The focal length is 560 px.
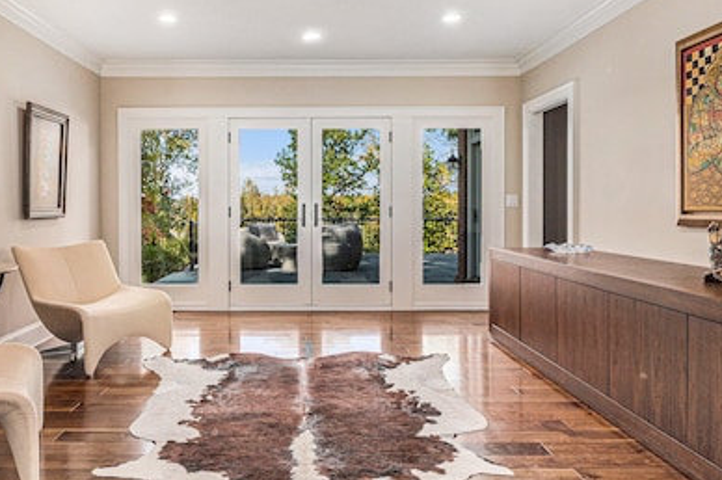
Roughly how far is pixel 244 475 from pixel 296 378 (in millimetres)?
1270

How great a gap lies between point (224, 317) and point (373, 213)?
1.79m

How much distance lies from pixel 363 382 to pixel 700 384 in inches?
69.7

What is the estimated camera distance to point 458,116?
572cm

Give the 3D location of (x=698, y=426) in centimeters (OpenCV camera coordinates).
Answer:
(129, 71, 239)

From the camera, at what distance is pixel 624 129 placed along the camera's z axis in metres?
3.93

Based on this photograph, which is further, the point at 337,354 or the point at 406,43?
the point at 406,43

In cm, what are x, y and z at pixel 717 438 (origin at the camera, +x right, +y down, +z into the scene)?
(130, 72, 230)

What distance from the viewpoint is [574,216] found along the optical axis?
4.67 metres

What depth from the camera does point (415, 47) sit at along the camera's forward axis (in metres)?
5.09

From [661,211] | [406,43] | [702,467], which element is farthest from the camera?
[406,43]

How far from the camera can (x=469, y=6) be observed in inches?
159

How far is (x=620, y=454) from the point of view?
2662mm

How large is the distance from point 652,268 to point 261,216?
3.55 meters

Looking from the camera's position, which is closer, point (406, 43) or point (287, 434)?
point (287, 434)

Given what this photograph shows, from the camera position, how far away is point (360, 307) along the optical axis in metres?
5.81

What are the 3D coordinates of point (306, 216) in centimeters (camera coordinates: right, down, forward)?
(-57, -25, 567)

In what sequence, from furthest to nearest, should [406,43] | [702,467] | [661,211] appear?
[406,43], [661,211], [702,467]

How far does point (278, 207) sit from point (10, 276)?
100 inches

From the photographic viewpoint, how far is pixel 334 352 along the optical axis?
13.9 ft

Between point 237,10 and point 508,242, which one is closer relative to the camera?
point 237,10

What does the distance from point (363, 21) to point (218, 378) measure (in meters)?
2.82

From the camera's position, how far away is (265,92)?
5.52 metres
